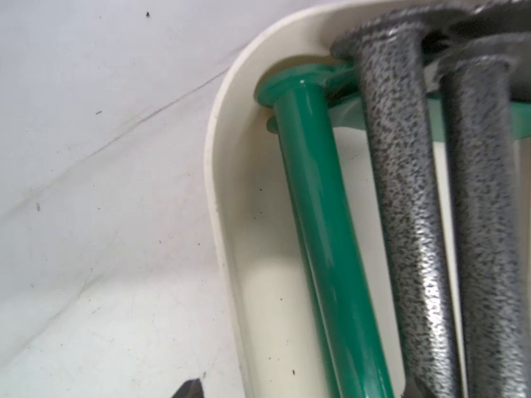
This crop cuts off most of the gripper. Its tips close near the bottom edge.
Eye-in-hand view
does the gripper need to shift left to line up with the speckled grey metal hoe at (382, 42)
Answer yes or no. No.
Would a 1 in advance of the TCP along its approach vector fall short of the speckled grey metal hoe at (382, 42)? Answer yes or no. Yes.
